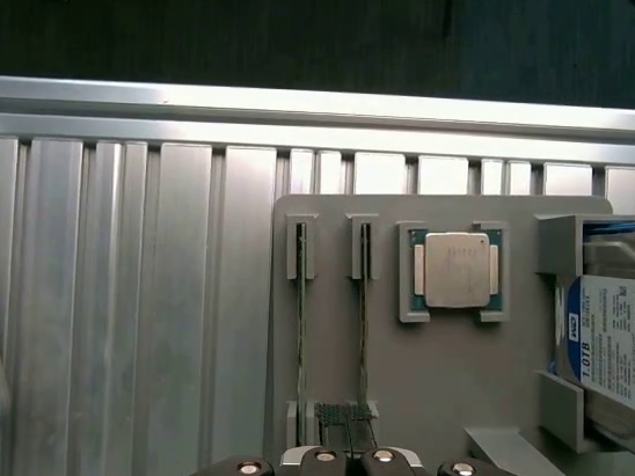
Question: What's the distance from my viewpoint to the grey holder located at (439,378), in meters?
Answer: 0.272m

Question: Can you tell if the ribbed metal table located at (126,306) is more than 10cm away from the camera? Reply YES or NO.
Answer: YES

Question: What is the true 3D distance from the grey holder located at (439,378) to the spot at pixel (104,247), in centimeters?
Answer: 21.9cm

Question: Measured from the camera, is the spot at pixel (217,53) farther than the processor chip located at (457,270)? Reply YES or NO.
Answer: YES

